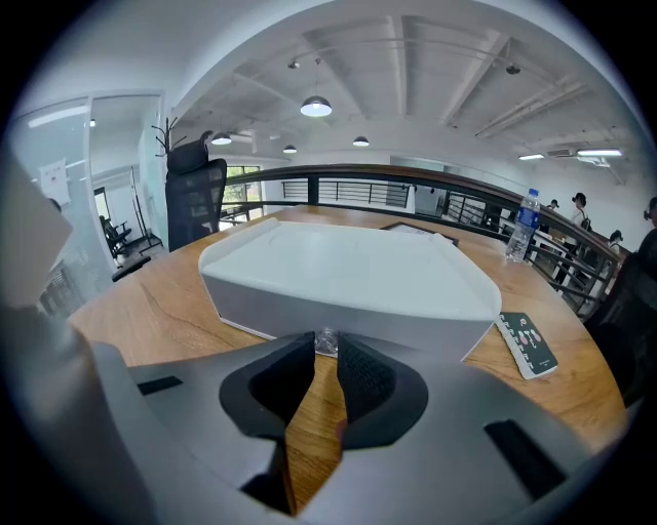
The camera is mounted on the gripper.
Operator: Give a pixel on the box, and its distance along the optical axis in centimetres. Return JSON.
Robot: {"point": [348, 269], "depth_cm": 11.2}
